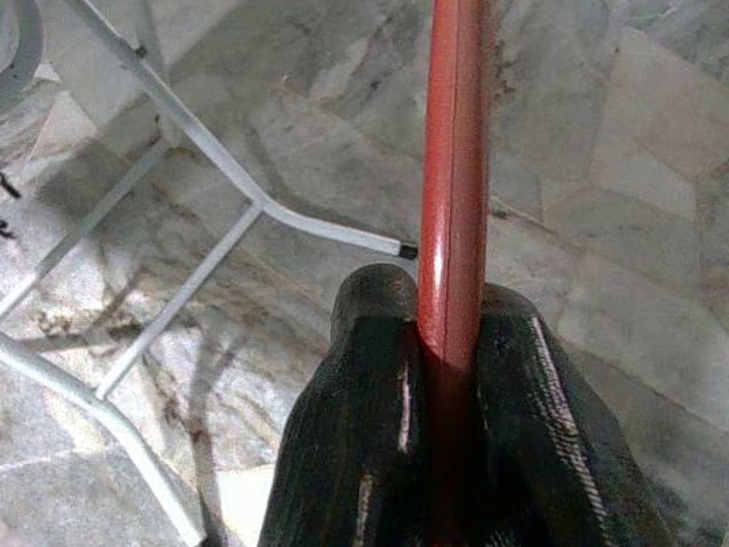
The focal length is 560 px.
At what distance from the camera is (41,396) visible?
35.31 inches

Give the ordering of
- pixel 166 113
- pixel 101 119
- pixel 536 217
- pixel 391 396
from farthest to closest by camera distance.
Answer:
pixel 101 119, pixel 536 217, pixel 166 113, pixel 391 396

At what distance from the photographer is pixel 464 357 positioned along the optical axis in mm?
70

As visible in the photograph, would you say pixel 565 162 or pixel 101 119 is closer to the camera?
pixel 565 162

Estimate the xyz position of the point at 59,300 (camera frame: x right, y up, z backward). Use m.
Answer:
(-0.518, -0.045, -0.970)

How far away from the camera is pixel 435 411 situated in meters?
0.07

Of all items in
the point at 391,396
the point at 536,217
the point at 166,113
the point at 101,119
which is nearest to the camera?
the point at 391,396

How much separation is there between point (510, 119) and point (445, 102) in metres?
0.97

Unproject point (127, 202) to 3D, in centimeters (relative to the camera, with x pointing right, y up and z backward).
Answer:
(-43.6, 13.1, -104.2)

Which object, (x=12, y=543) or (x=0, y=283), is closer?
(x=12, y=543)

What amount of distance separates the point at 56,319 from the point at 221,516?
1.474 feet

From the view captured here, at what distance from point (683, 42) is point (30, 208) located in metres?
1.27

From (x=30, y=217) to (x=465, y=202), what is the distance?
1.18m

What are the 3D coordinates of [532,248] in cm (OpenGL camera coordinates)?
(26.9, 4.0, -87.1)

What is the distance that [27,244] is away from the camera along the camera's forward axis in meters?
1.04

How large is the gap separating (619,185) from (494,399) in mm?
930

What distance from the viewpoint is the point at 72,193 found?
107.6 cm

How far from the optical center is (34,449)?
0.86 m

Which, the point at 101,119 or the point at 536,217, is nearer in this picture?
the point at 536,217

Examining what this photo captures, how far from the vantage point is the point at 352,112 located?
1056 millimetres

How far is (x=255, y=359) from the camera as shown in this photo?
86.3cm

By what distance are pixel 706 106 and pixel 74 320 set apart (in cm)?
113.8

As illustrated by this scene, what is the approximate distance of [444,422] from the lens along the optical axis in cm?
7.1
